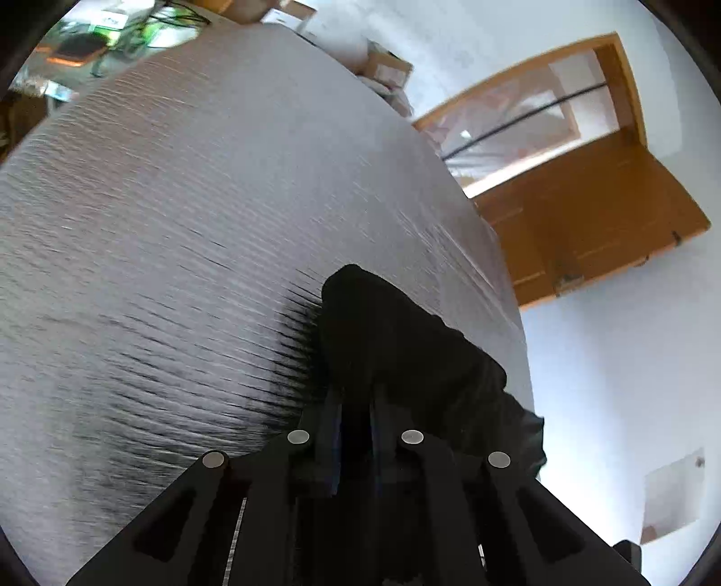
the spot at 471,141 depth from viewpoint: 1.487 m
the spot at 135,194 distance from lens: 0.086 m
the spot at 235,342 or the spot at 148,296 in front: the spot at 148,296
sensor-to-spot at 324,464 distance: 0.067 m
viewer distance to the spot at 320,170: 0.192 m
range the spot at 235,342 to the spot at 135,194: 0.084 m
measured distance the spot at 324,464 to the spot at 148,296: 0.087 m
